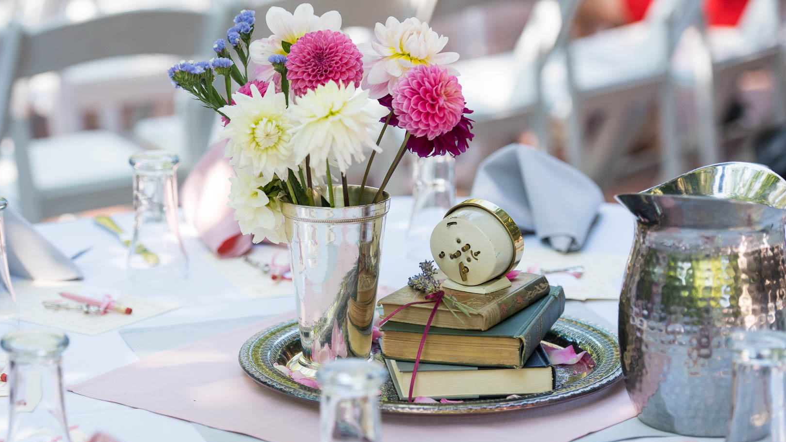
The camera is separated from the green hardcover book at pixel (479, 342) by 1.1 m.
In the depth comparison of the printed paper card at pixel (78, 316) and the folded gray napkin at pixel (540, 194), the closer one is the printed paper card.
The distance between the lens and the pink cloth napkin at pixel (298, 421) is 1.1 m.
